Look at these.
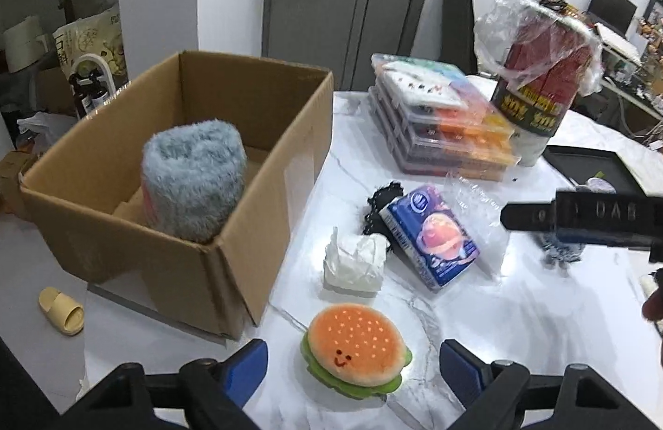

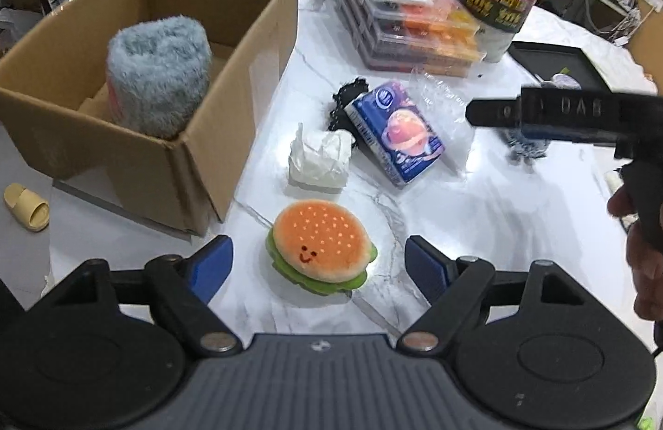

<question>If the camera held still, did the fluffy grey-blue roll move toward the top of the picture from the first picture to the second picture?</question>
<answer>Yes.</answer>
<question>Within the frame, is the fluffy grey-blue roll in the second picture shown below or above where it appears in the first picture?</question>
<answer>Above.</answer>
